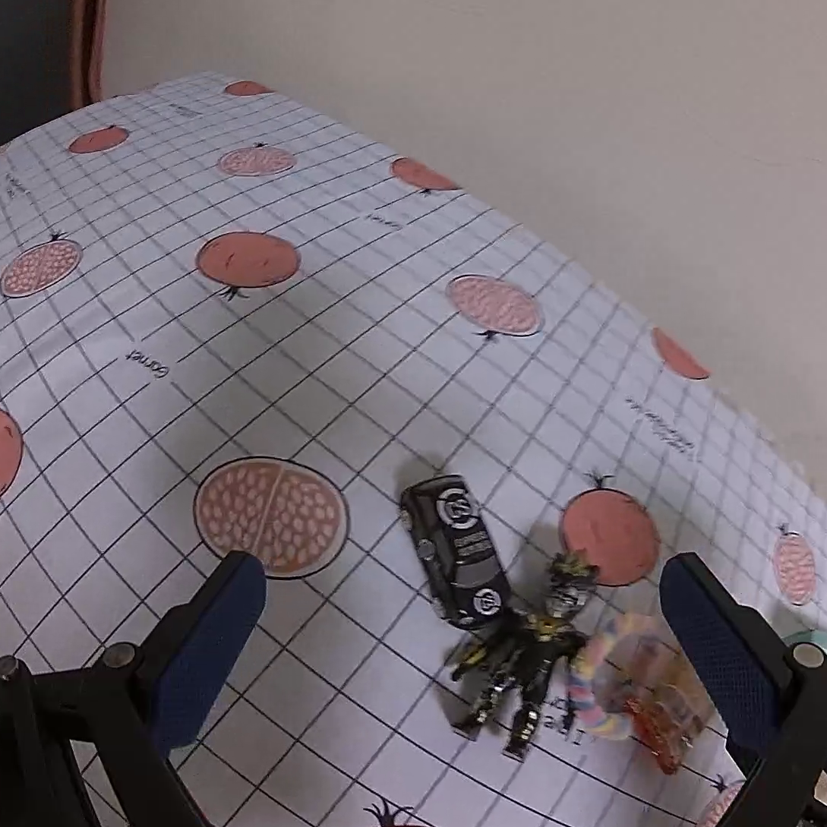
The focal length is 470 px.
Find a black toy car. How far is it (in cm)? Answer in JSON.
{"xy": [460, 555], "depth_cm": 19.2}
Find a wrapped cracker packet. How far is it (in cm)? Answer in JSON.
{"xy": [664, 705], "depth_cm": 18.0}
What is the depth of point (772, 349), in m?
0.363
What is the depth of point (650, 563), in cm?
25.5
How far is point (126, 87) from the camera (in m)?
0.438
